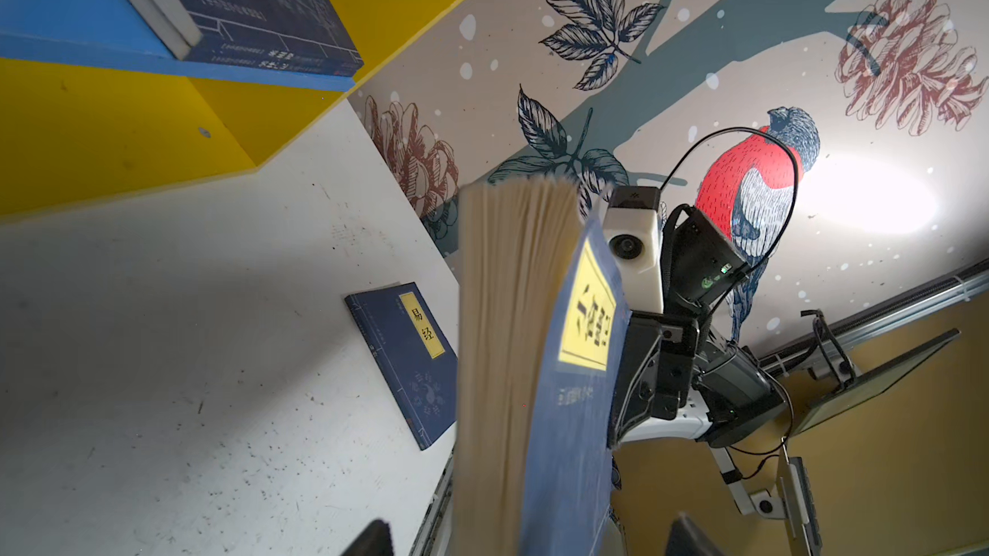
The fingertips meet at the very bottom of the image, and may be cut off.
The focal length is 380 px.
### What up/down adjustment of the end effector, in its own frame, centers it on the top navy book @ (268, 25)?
You'd move 12.9 cm up.

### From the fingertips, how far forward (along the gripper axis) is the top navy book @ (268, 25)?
Looks like 20.7 cm.

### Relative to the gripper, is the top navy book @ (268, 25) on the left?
Yes.

